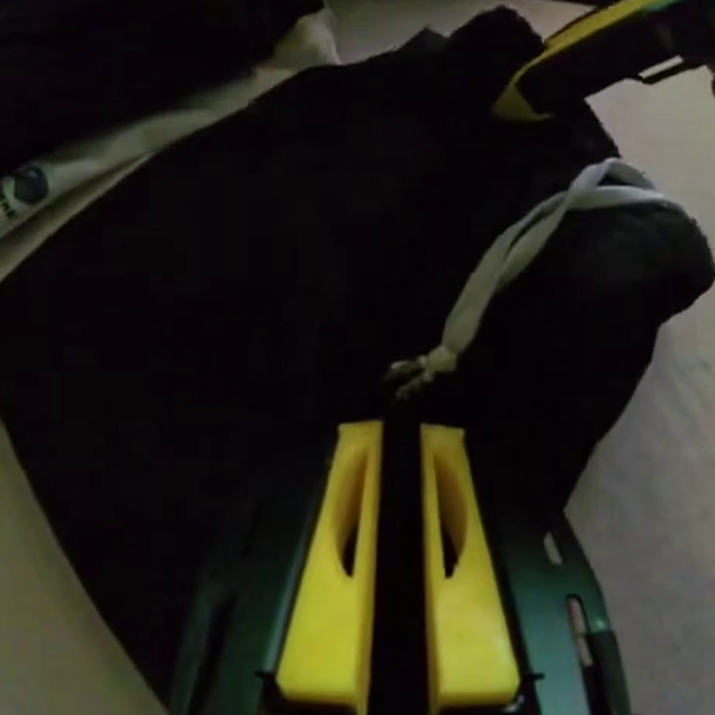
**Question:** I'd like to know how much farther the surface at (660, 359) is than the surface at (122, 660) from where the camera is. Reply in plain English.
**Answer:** That's about 0.053 meters.

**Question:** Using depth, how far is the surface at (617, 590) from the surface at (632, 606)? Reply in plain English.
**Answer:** That's roughly 0.018 meters.

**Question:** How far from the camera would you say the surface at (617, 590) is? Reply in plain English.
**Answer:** Roughly 0.226 meters.

